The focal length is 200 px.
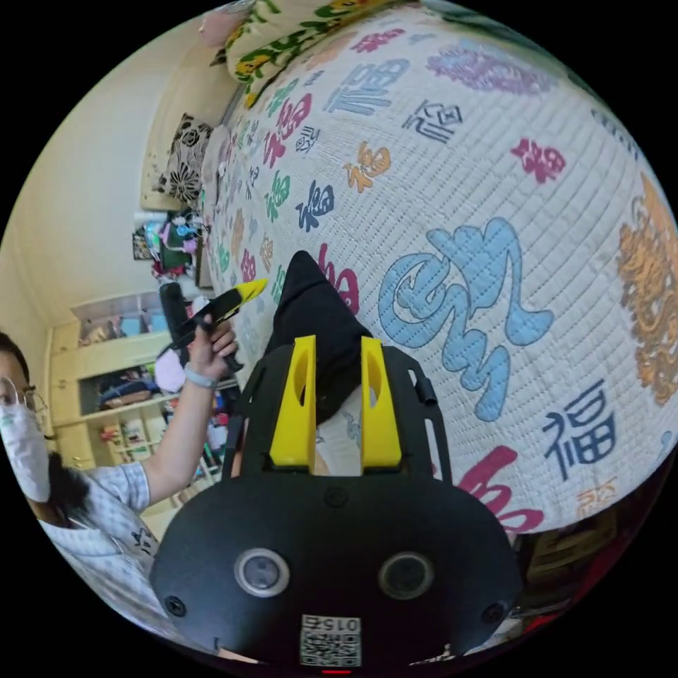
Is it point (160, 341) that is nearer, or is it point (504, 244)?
point (504, 244)

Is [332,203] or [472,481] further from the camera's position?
[332,203]

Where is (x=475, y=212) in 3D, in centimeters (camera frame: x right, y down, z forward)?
(8.4, -7.8, 9.2)

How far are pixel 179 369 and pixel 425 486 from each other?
1.424 metres

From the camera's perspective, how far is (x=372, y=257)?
0.155 metres

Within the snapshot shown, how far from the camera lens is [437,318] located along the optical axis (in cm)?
12.3

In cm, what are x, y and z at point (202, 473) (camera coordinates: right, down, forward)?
(-110.6, 107.3, 115.9)

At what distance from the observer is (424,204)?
11.3 centimetres

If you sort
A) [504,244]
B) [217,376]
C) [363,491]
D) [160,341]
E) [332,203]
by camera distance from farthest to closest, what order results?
[160,341] → [217,376] → [332,203] → [504,244] → [363,491]

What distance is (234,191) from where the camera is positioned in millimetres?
434

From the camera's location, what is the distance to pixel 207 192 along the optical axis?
658 millimetres

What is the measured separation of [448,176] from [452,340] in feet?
0.369

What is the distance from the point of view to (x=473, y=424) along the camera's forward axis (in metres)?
0.111

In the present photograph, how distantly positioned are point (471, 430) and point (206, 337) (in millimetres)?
326

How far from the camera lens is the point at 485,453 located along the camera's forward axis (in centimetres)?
10.4

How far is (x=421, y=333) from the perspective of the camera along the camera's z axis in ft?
0.442

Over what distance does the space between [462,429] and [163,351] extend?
156.4 cm

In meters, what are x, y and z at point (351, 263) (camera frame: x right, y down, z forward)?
(0.011, -0.067, 0.171)

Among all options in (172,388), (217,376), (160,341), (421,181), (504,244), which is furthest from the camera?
(160,341)

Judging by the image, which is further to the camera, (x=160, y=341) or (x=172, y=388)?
(x=160, y=341)

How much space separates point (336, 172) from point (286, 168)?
12.3 cm

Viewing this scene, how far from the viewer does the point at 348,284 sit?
0.178 metres

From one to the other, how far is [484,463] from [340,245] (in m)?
0.219
